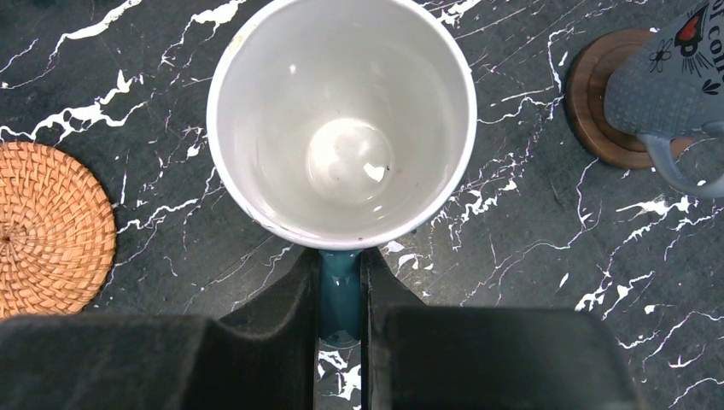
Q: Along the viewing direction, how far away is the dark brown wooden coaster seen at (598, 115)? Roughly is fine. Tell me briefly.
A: Its depth is about 9 inches.
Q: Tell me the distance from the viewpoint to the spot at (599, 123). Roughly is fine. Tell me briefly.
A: About 9 inches from the camera.
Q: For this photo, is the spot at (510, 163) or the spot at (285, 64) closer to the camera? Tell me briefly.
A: That would be the spot at (285, 64).
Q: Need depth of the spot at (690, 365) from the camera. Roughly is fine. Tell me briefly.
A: 9 inches from the camera.
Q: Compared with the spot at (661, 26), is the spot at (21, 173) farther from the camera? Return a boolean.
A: False
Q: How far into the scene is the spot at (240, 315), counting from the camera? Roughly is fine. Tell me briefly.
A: Somewhere near 3 inches.
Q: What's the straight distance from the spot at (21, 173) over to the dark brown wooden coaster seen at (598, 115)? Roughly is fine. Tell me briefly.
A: The distance is about 13 inches.
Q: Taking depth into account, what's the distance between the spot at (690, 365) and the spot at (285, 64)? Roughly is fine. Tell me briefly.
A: 12 inches
